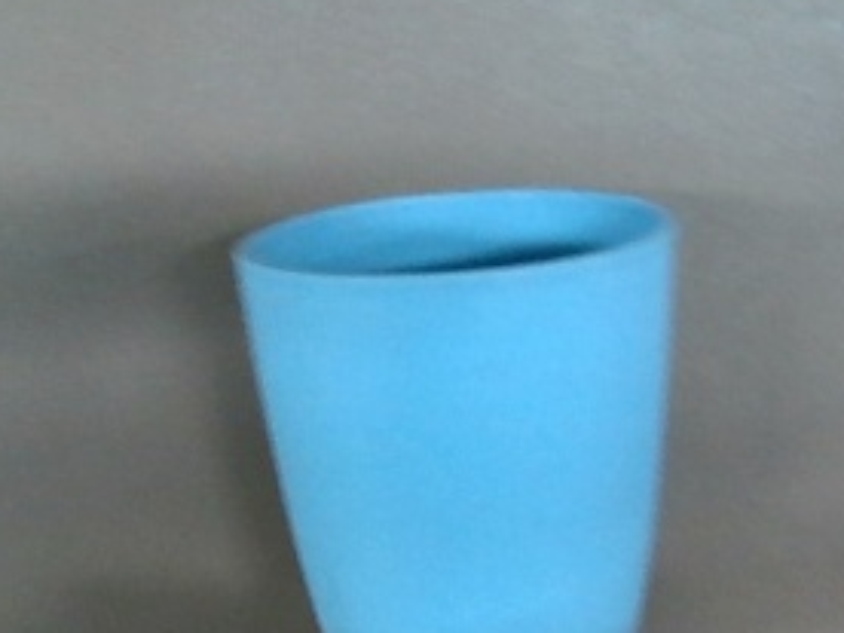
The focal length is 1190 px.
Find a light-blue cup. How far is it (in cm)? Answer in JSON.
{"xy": [463, 350], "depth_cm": 19.3}
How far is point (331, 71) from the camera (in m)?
0.232
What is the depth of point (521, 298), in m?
0.193
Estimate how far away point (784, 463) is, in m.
0.257
